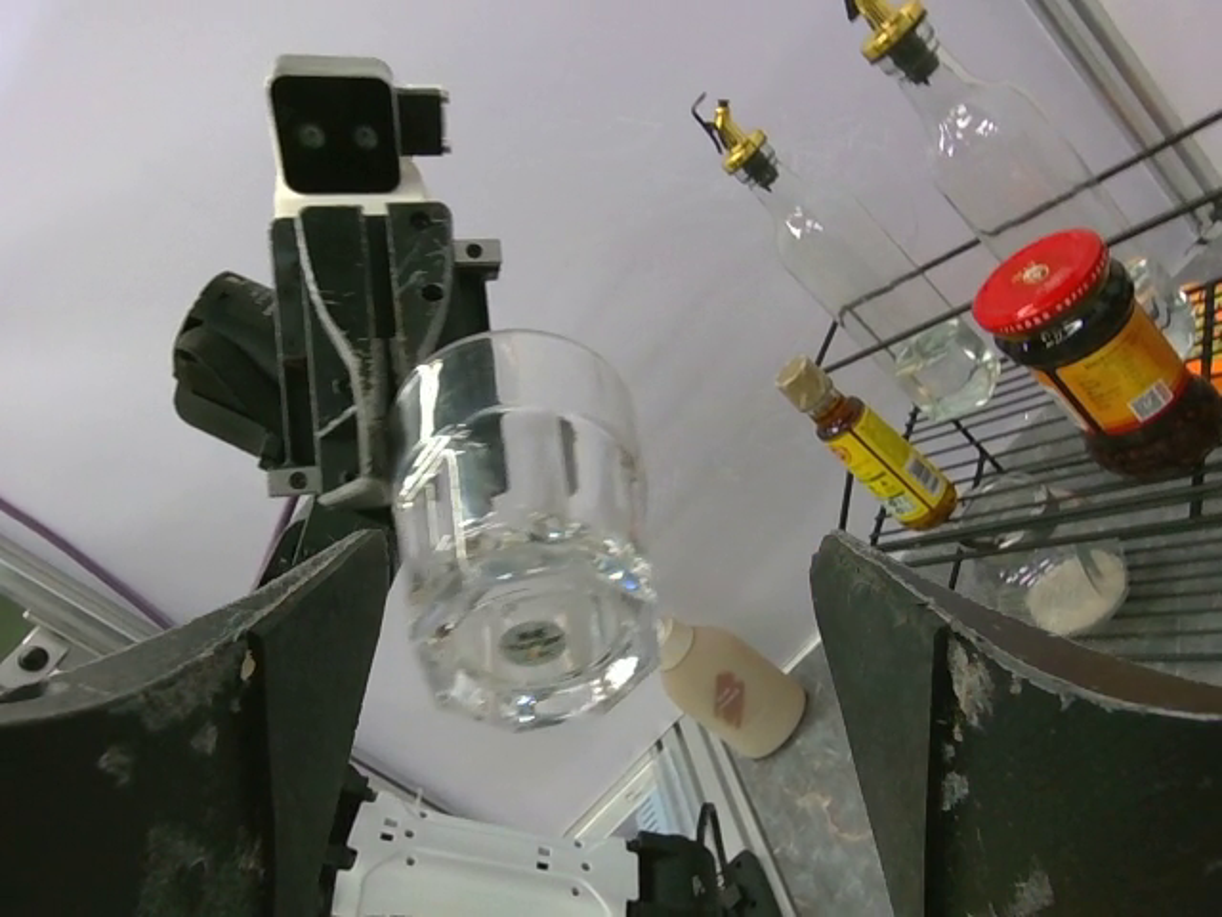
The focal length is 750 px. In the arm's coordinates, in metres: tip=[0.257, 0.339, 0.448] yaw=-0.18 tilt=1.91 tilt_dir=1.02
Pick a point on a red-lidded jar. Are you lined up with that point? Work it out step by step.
Red-lidded jar: pixel (1058, 310)
Spot straight below the gripper: (596, 551)
Gap right in the picture ≈ 0.156 m
Gap up in the picture ≈ 0.220 m
Picture right, in the arm's axes = (cos(yaw), sin(yaw)) = (cos(-0.18), sin(-0.18)) = (0.984, -0.179)
Picture up, in the arm's axes = (-sin(yaw), cos(yaw)) = (0.179, 0.984)
Move = gap right × picture right + gap up × picture up = 0.156 × (0.984, -0.179) + 0.220 × (0.179, 0.984) = (0.193, 0.189) m
Goal = tip + move = (0.257, 0.339) + (0.193, 0.189) = (0.450, 0.528) m
Distance to move = √(0.193² + 0.189²) = 0.270 m
Lined up (within 0.02 m)? 0.270 ≥ 0.02, so no
